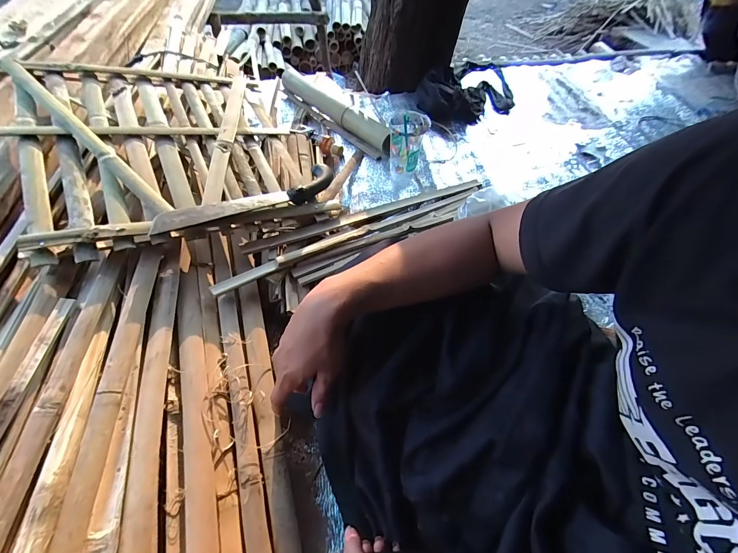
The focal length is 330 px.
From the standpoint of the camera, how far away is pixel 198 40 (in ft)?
3.171

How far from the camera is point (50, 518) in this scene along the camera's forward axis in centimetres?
33.8

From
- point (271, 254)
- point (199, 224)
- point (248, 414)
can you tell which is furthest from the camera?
point (271, 254)

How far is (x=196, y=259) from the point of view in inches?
22.68

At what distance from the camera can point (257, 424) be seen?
479 millimetres

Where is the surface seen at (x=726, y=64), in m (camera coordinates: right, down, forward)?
(1.278, -0.759, 1.179)

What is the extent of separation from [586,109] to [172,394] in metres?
1.371

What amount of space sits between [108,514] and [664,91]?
1.775 meters

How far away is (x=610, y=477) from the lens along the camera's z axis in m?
0.300

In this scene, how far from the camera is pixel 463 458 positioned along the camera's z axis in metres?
0.336

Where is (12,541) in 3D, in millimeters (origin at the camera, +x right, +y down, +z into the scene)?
(-350, 260, 324)

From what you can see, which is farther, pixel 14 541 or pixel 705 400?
pixel 14 541

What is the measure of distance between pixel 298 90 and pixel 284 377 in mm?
969

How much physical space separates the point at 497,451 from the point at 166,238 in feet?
1.810

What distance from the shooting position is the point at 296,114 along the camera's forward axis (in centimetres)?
101.8

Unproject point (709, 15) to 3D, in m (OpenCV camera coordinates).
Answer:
(1.196, -0.918, 1.157)

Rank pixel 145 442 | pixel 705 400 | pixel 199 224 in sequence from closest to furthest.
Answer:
pixel 705 400 → pixel 145 442 → pixel 199 224

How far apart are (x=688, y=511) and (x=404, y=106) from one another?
1038 mm

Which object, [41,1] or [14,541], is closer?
[14,541]

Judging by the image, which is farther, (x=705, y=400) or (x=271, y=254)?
(x=271, y=254)

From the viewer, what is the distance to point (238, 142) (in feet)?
2.332

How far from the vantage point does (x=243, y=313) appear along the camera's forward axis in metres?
0.560

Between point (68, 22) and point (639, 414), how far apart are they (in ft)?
4.892
